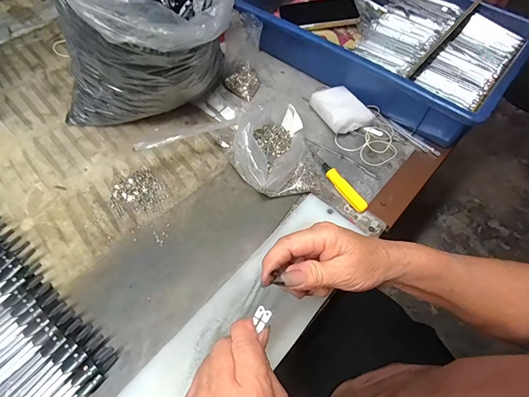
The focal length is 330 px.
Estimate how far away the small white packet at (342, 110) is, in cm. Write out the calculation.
Edge pixels: (319, 90), (358, 128)
True size across the view ~ 8.3 cm
Size in the image = sqrt((358 - 319)**2 + (128 - 90)**2) = 54 px
Depth = focal length * true size / size in the image = 330 * 8.3 / 54 = 50.7 cm
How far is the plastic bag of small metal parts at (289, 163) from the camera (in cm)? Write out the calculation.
Edge pixels: (274, 101), (274, 197)
True size across the view ~ 12.9 cm
Size in the image = 197 - 101 = 96 px
Depth = focal length * true size / size in the image = 330 * 12.9 / 96 = 44.3 cm
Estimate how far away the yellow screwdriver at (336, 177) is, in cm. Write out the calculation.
Edge pixels: (308, 146), (367, 208)
True size across the view ~ 11.4 cm
Size in the image = sqrt((367 - 308)**2 + (208 - 146)**2) = 86 px
Depth = focal length * true size / size in the image = 330 * 11.4 / 86 = 43.7 cm
